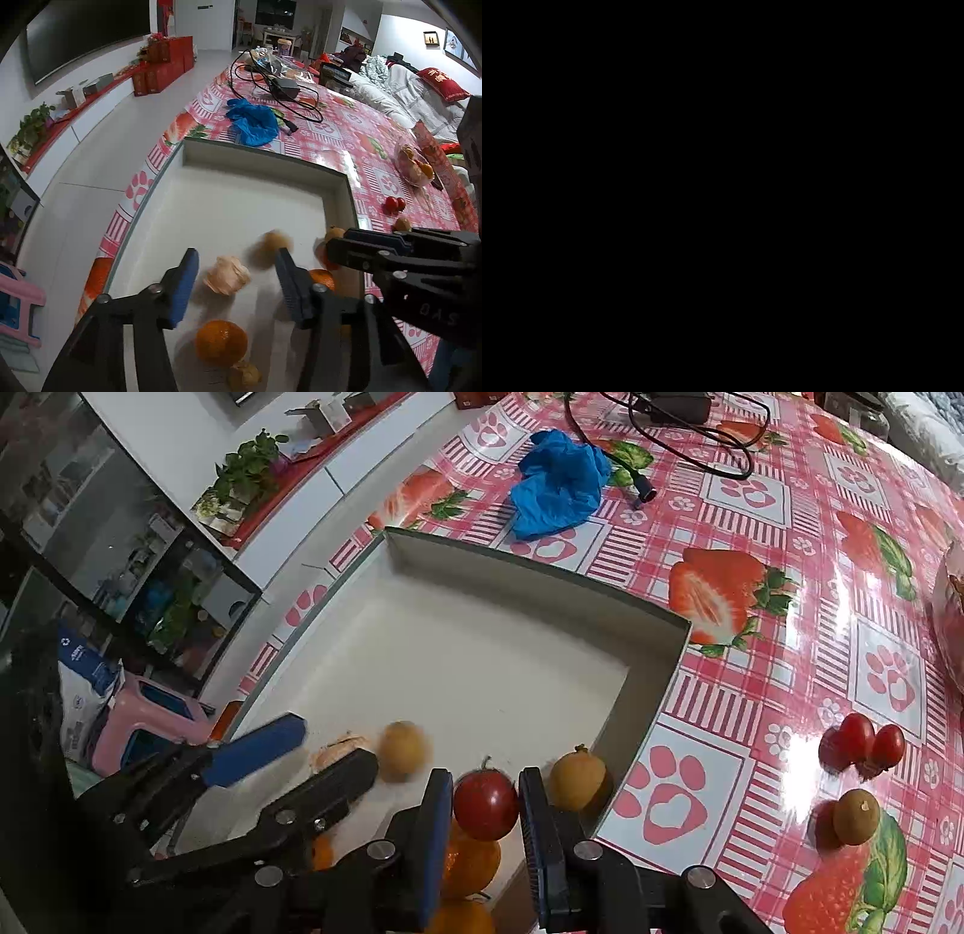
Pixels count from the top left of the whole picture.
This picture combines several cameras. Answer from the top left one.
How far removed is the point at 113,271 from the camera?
116mm

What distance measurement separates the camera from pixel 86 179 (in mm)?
880

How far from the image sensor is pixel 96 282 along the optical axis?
0.369ft

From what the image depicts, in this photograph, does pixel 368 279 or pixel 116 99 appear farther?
pixel 116 99

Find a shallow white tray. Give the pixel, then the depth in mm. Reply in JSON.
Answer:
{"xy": [265, 169], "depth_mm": 219}

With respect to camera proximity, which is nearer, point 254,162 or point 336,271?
point 336,271

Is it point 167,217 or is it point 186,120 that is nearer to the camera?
point 167,217

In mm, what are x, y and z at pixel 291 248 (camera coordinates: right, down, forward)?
(55, 42, 173)

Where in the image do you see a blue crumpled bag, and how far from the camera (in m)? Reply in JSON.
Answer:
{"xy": [253, 122], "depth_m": 0.284}

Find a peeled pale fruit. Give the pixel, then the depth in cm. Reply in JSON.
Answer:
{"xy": [227, 279], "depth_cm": 12.9}

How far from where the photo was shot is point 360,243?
0.099 m

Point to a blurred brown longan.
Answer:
[272, 246]

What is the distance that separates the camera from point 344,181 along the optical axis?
7.82 inches

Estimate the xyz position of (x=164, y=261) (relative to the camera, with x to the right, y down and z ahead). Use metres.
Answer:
(-0.067, 0.051, 0.158)

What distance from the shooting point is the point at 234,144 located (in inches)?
8.13

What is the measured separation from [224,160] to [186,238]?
0.104 metres

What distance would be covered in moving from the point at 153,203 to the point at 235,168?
0.350 feet

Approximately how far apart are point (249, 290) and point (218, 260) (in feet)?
0.132

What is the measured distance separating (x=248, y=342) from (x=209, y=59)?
3778 mm

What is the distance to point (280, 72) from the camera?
2.285 feet

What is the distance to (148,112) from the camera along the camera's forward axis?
133.9 centimetres
